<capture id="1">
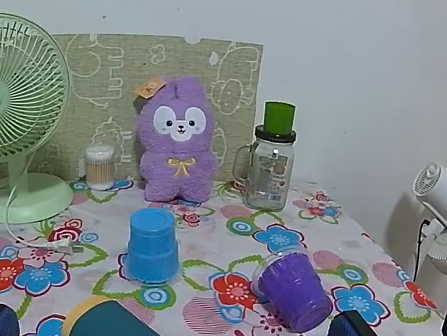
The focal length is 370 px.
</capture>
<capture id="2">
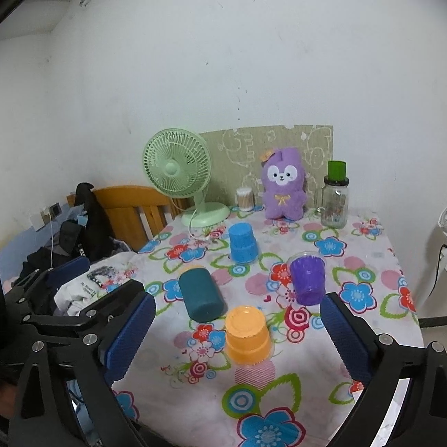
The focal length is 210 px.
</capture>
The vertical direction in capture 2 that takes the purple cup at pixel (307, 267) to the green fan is up.
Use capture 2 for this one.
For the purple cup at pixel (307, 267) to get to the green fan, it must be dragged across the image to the left.
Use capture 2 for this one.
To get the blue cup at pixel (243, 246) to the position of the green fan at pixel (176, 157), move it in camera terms 17.8 cm to the left, 23.5 cm up and 7.1 cm forward.
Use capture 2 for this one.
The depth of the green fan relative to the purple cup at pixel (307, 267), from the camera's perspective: farther.
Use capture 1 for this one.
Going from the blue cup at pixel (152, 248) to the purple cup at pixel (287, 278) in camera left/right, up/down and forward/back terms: 14.7 cm to the right, 2.9 cm down and 4.4 cm back.
